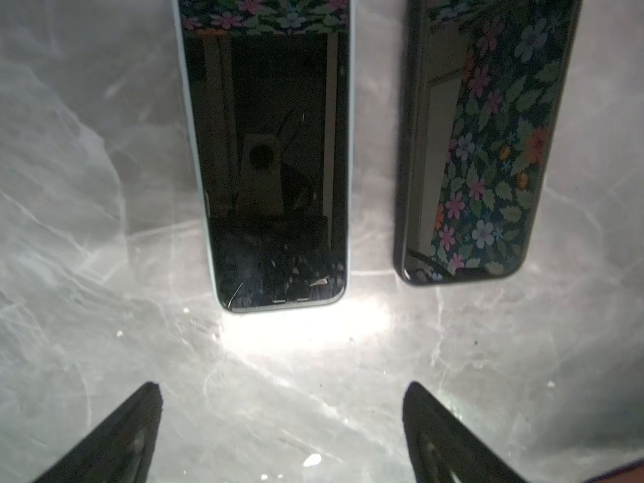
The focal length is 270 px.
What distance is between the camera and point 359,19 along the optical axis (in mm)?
125

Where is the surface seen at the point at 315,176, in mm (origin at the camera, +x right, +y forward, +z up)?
(-4, 133, 30)

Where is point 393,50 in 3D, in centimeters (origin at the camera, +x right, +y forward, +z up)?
(3.2, 13.3, 8.3)

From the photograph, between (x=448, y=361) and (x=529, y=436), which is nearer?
(x=448, y=361)

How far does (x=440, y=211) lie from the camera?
158 mm

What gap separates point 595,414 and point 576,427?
0.02 metres

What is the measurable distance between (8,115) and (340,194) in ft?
0.51

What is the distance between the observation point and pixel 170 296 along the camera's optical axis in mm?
138

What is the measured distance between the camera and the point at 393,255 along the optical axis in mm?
163

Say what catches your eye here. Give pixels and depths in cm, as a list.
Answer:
- dark-cased phone (477,146): 15.0 cm
- grey table (18,209): 11.1 cm

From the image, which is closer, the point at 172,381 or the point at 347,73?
the point at 347,73

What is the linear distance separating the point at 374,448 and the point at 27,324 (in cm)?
23.1

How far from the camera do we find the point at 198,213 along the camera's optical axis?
13.1 cm

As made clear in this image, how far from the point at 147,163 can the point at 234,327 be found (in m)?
0.09

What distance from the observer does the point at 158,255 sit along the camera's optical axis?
13.2 cm

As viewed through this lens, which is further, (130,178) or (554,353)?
(554,353)

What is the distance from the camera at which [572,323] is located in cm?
20.6

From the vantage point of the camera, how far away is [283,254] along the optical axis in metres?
0.14
